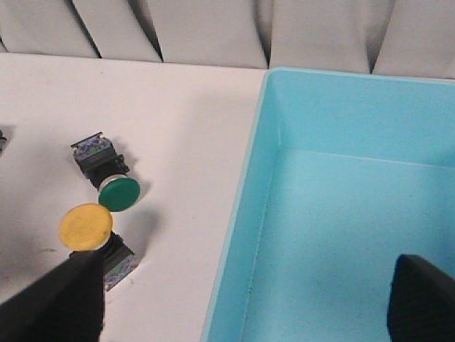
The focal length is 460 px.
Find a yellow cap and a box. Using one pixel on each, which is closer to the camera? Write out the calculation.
Yellow cap: at (85, 227), depth ≈ 33.6 cm
Box: at (370, 169), depth ≈ 44.4 cm
Comparison: 33.6 < 44.4
Closer: yellow cap
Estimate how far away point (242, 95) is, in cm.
51.6
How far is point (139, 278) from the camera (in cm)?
39.6
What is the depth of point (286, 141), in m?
0.455
